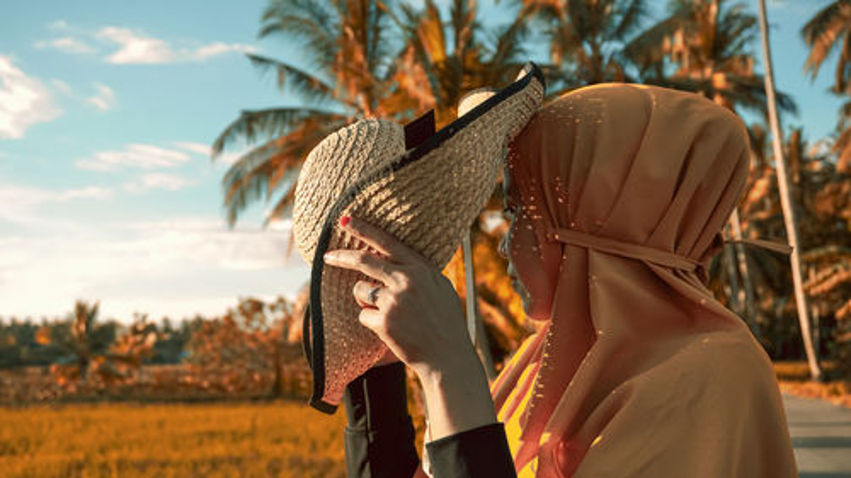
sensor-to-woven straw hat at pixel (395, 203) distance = 83.7 centimeters
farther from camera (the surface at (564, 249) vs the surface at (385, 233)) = the surface at (564, 249)
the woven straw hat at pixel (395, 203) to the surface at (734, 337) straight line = 34.1 centimeters
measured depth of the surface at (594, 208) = 95.6 centimeters
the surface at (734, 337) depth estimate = 89.3 centimeters
